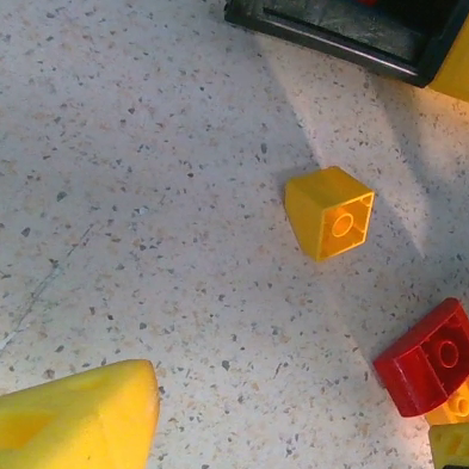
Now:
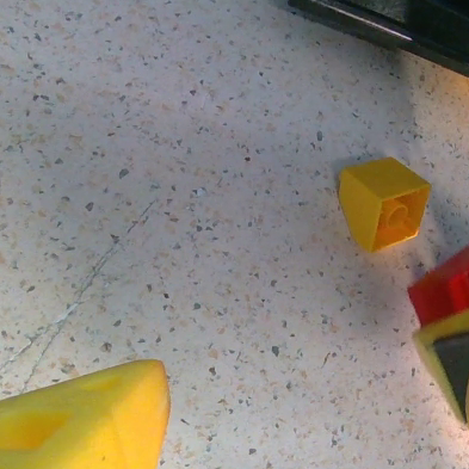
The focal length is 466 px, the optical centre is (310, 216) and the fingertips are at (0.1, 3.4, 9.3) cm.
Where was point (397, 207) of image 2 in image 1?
[343, 216]
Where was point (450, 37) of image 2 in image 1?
[389, 46]
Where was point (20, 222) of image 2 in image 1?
out of view
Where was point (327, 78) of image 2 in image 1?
[270, 89]
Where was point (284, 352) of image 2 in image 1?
[235, 366]
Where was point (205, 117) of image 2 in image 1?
[145, 135]
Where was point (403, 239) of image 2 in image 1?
[351, 246]
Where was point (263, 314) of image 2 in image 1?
[211, 329]
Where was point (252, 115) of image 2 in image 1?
[194, 130]
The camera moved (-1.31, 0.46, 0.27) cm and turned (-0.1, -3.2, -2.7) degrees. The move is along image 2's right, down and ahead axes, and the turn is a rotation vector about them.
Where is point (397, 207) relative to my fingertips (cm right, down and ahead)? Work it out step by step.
Same point in image 1: (343, 216)
Lens distortion: small
Corrected for the turn = (343, 216) rotated by (0.1, 3.2, 2.7) degrees = (369, 217)
Parallax in x = 369 - 397 = -28 px
Pixels from centre = 369 - 310 = 59 px
Depth = (focal length · move right - pixels from centre · move ahead) / parallax = (466 · (-1.31) - 59 · 0.27) / (-28) = (-610.46 - 15.93) / (-28) = -626.39 / (-28) = 22.4 cm
Right of the camera = (x - centre x) · depth / focal length = (397 - 310) · 22.4 / 466 = 4.2 cm
Down from the camera = (y - centre y) · depth / focal length = (207 - 216) · 22.4 / 466 = -0.4 cm
From the fingertips = (right, down, depth) - fingertips = (4.2, -0.4, 22.4) - (0.1, 3.4, 9.3) = (4.1, -3.8, 13.1) cm
Between the fingers? no
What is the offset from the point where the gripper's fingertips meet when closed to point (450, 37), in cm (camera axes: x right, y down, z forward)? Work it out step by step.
Same point in image 1: (389, 46)
Lens distortion: small
Corrected for the turn = (389, 46) rotated by (0.1, 3.2, 2.7) degrees = (424, 48)
Parallax in x = 424 - 450 = -26 px
Pixels from centre = 424 - 310 = 114 px
Depth = (focal length · move right - pixels from centre · move ahead) / parallax = (466 · (-1.31) - 114 · 0.27) / (-26) = (-610.46 - 30.78) / (-26) = -641.24 / (-26) = 24.7 cm
Right of the camera = (x - centre x) · depth / focal length = (450 - 310) · 24.7 / 466 = 7.4 cm
Down from the camera = (y - centre y) · depth / focal length = (37 - 216) · 24.7 / 466 = -9.5 cm
From the fingertips = (right, down, depth) - fingertips = (7.4, -9.5, 24.7) - (0.1, 3.4, 9.3) = (7.3, -12.9, 15.4) cm
Between the fingers? no
